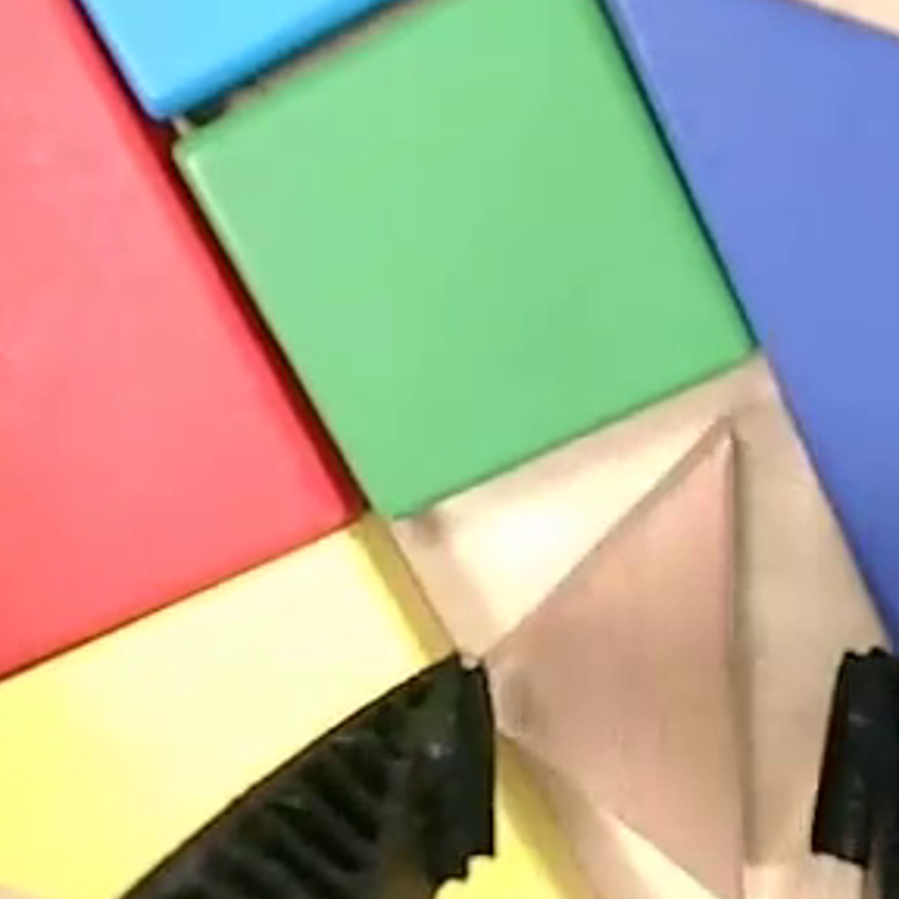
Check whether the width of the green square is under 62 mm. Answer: yes
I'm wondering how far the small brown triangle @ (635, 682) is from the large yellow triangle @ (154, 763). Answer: 47 mm
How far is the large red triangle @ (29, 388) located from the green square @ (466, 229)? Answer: 41 mm
